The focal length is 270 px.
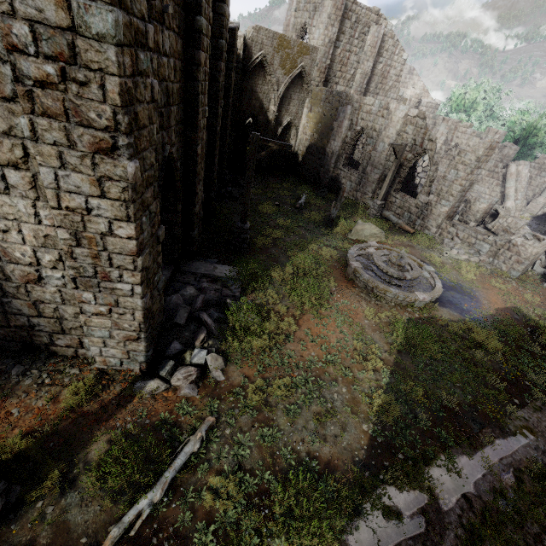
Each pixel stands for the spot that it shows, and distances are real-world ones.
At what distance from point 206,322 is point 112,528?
4282 mm

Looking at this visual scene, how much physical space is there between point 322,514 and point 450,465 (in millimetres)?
3412

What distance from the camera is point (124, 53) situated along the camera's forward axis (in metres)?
3.40

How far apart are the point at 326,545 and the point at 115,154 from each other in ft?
23.4

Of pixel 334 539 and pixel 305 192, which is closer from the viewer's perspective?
pixel 334 539

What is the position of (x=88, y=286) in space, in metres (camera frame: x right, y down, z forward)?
(-3.53, 0.25, 5.22)

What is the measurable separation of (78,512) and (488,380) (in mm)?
10407

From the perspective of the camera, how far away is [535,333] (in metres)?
10.7

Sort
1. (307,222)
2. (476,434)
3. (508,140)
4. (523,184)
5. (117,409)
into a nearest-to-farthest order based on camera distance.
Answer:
(117,409)
(476,434)
(307,222)
(523,184)
(508,140)

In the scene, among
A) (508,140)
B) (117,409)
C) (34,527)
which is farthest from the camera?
(508,140)

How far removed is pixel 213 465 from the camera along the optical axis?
17.7ft

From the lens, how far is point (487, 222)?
2003 centimetres

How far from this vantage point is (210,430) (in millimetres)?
5816

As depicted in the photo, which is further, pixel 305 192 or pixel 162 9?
pixel 305 192

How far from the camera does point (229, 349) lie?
7.61 meters

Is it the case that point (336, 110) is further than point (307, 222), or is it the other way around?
point (336, 110)

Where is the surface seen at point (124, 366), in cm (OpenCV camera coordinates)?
(-361, 226, 662)

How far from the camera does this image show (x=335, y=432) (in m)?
6.29

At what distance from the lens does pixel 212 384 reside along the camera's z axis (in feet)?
21.7

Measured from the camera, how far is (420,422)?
6754 millimetres

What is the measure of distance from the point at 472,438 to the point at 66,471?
8827 millimetres

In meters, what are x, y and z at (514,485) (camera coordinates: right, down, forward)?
(5.27, 4.62, 5.95)

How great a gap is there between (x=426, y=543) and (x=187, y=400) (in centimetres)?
531
